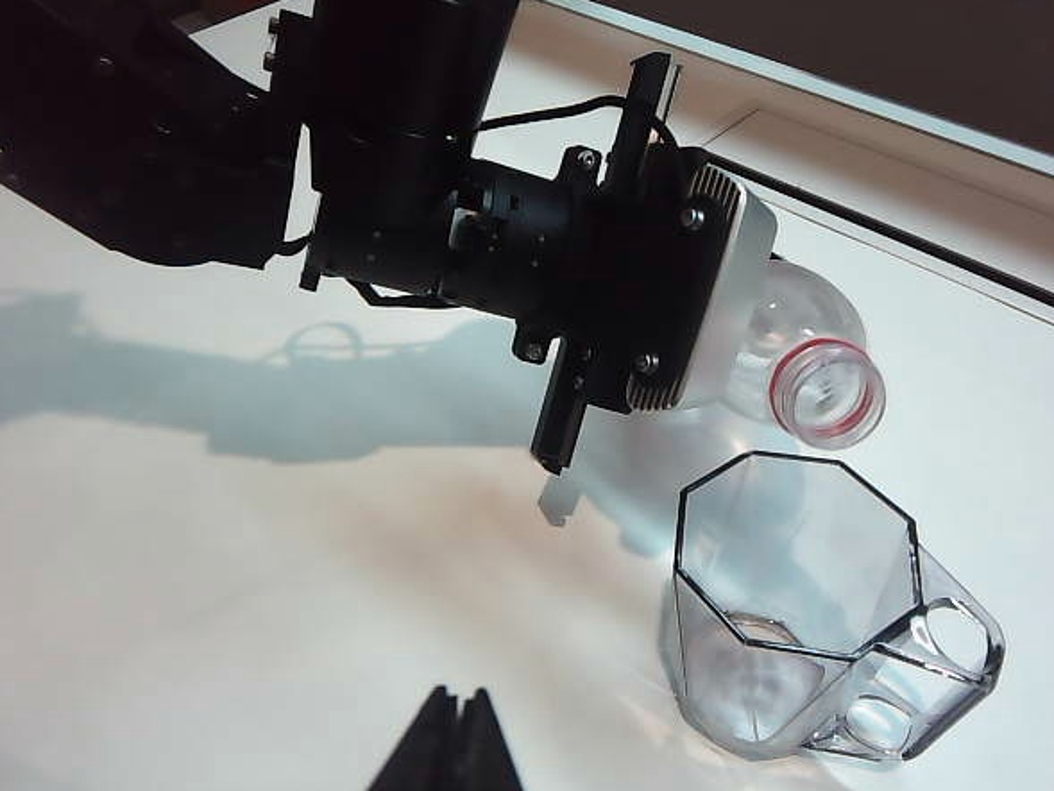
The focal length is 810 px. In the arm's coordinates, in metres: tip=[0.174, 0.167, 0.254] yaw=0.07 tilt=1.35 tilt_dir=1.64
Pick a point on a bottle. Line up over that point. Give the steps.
Bottle: at (806, 378)
Spot straight below the gripper: below the picture
Error right in the picture ≈ 0.091 m
Error up in the picture ≈ 0.151 m
Picture right, in the arm's axes = (cos(yaw), sin(yaw)) = (cos(0.07), sin(0.07)) = (0.998, 0.070)
Picture up, in the arm's axes = (-sin(yaw), cos(yaw)) = (-0.070, 0.998)
Move = error right × picture right + error up × picture up = 0.091 × (0.998, 0.070) + 0.151 × (-0.070, 0.998) = (0.080, 0.157) m
Target = tip + move = (0.174, 0.167) + (0.080, 0.157) = (0.254, 0.324) m
Distance to move = √(0.080² + 0.157²) = 0.176 m
Lined up before the move (within 0.02 m)? 0.176 ≥ 0.02, so no
